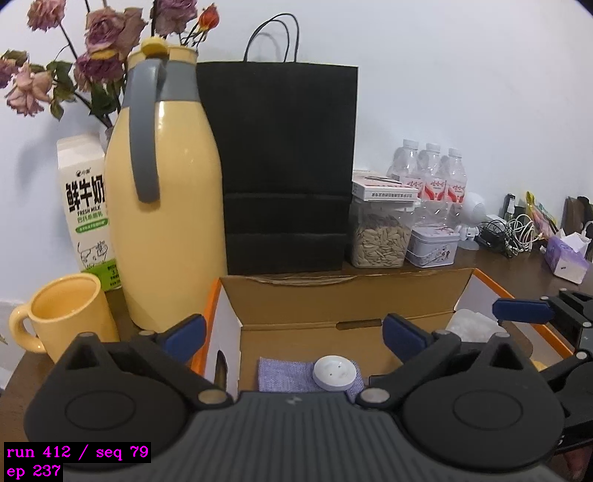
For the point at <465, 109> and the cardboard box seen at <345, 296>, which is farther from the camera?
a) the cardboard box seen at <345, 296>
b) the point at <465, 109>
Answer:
b)
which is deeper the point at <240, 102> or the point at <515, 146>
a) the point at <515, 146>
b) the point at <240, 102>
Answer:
a)
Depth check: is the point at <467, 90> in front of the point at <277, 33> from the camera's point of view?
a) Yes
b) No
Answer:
b)
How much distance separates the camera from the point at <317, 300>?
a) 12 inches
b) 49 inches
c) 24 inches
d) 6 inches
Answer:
a)
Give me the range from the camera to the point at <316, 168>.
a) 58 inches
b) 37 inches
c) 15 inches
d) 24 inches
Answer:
c)
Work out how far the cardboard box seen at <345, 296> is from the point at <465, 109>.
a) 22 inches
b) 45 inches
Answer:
a)
